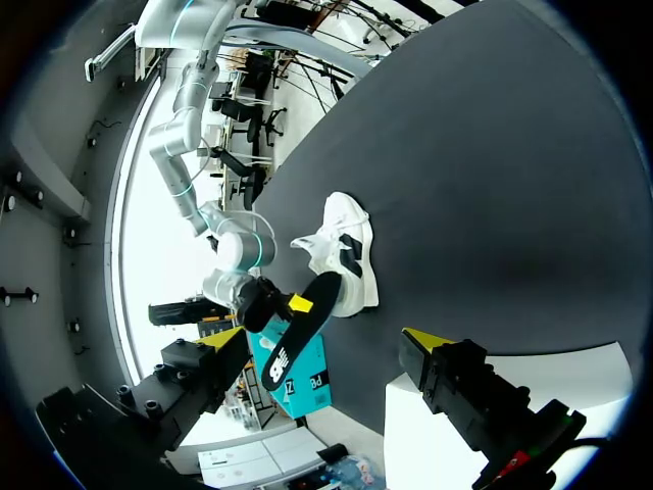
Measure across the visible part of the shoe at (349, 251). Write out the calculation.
Physical span ≈ 14.3 cm
Edge pixels: (315, 273), (371, 239)
Apparent span = sqrt((371 - 315)^2 + (273 - 239)^2) = 66 px
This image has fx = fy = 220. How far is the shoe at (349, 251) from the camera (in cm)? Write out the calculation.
Depth = focal length * physical span / apparent span = 220 * 14.3 / 66 = 47.7 cm
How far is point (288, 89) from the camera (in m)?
2.65
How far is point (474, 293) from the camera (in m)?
0.28
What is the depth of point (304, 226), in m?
0.73
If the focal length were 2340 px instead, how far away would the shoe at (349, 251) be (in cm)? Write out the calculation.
Depth = focal length * physical span / apparent span = 2340 * 14.3 / 66 = 507.0 cm
